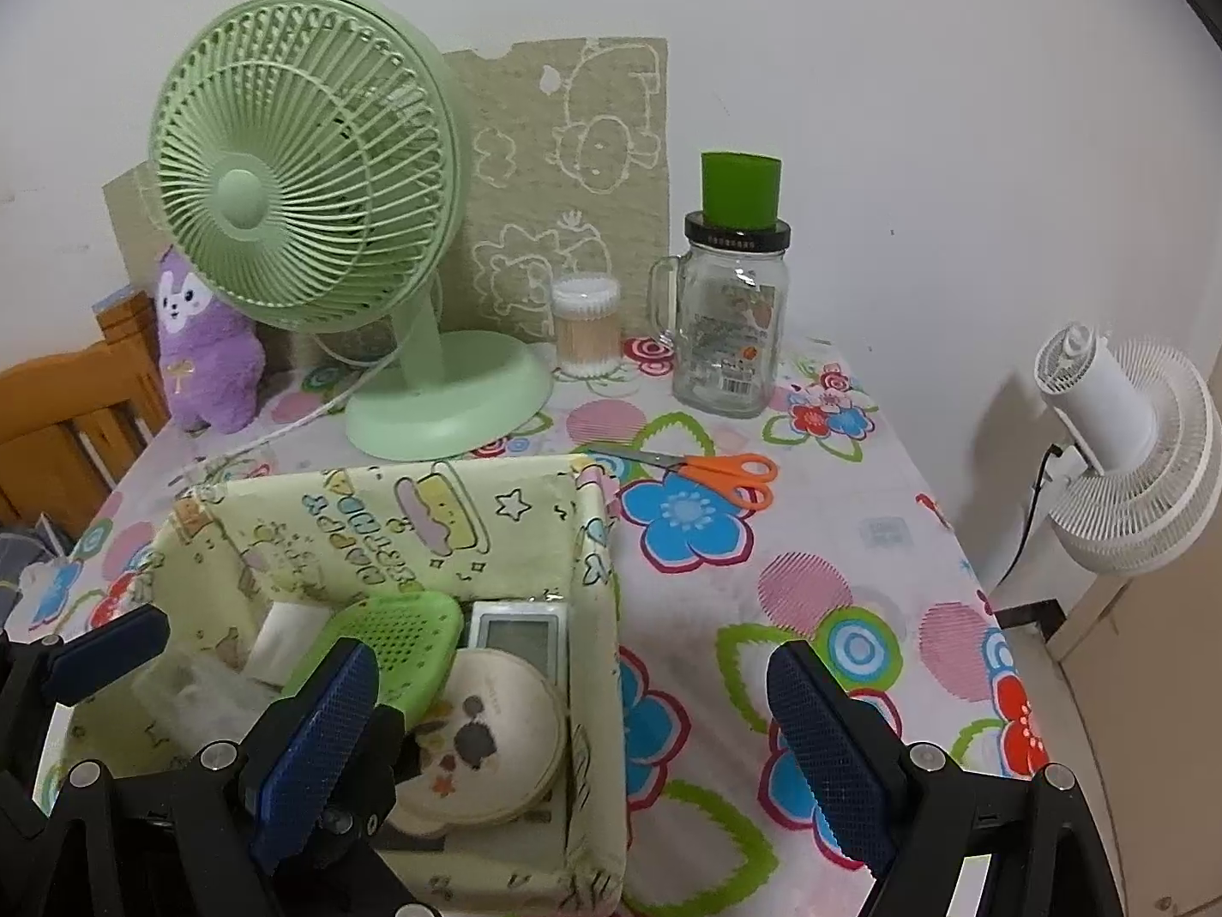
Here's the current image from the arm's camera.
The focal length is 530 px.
Someone named the side of the cotton-swab jar that the fan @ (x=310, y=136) is on and got it wrong. Which side did they name, left or right?
Answer: right
If the cotton-swab jar tows the fan behind it, which way is the pair heading in the image, left or right?
Answer: right
Pulled directly away from the camera, would the cotton-swab jar lead the way ahead of the fan?
Answer: yes
